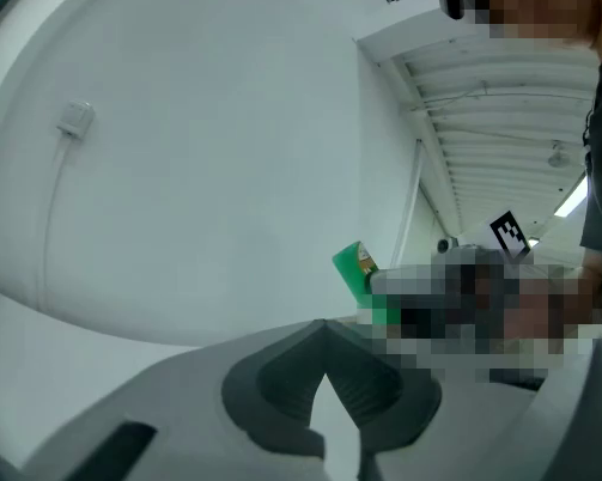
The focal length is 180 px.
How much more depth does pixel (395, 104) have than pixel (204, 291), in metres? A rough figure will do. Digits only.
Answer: 0.51
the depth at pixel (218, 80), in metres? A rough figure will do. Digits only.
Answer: 0.45
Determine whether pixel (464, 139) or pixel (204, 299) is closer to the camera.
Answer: pixel (204, 299)
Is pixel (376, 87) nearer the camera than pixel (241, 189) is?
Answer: No
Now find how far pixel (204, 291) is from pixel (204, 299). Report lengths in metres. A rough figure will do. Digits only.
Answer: 0.03
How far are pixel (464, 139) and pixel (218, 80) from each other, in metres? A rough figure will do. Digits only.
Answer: 2.25
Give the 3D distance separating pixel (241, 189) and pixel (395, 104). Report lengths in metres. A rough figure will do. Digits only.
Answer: 1.40
